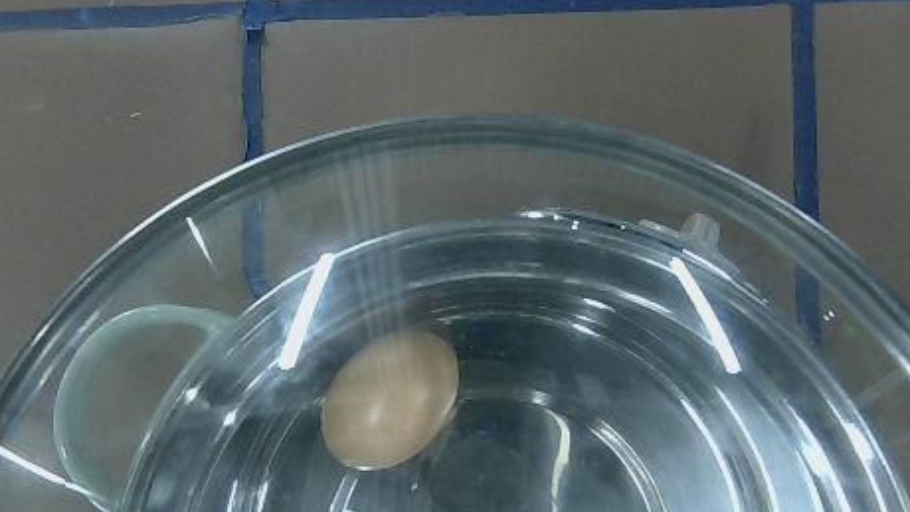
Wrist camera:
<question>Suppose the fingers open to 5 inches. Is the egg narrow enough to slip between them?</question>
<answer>yes</answer>
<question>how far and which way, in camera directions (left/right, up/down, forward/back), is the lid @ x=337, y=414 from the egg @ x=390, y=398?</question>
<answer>left 0.7 inches, down 0.2 inches, back 0.1 inches</answer>
